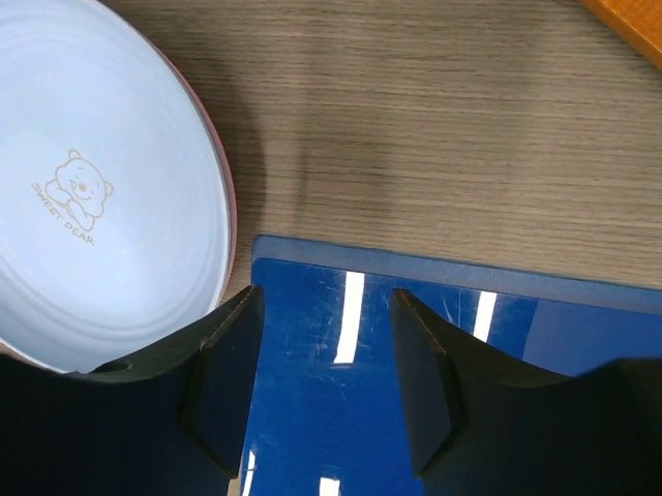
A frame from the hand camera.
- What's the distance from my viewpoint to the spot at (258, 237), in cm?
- Close to 22.1 cm.
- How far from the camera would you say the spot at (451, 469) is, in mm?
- 75 mm or so.
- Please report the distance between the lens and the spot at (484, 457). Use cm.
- It's roughly 6.2 cm from the lens.
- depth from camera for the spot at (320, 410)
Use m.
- It's about 0.246 m away.
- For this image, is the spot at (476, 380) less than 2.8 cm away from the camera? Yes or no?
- no
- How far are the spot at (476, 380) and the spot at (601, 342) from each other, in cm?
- Close to 18.9 cm.
